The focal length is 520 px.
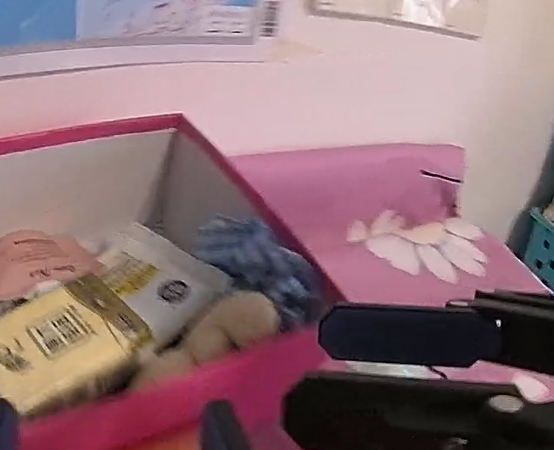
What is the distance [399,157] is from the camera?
0.52 m

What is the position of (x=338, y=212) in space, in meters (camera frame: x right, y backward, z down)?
(0.059, -0.498, -0.012)

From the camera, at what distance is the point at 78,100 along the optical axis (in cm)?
31.6

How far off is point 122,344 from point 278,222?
0.10m

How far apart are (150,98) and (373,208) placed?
0.879ft

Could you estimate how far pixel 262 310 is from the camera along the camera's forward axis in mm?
224

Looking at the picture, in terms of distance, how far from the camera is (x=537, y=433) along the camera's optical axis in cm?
8.3

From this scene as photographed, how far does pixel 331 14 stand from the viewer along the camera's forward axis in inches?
15.65

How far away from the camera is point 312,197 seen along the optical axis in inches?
18.30

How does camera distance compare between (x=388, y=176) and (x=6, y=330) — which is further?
(x=388, y=176)

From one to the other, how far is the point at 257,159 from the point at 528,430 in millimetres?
352

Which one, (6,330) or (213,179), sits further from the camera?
(213,179)

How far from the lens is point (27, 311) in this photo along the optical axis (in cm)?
21.7

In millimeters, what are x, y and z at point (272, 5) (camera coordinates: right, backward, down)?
(6, -362, -159)

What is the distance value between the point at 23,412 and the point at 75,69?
0.706 feet

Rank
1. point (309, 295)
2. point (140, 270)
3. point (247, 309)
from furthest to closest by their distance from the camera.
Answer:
point (140, 270) → point (309, 295) → point (247, 309)

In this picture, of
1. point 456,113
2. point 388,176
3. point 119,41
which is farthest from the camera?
point 456,113

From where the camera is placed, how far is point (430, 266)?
1.526ft

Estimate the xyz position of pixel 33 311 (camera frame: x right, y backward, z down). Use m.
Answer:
(-0.111, -0.218, 0.039)

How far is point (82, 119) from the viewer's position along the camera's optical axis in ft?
1.07

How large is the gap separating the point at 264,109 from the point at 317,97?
2.15 inches

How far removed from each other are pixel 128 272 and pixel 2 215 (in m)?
0.09
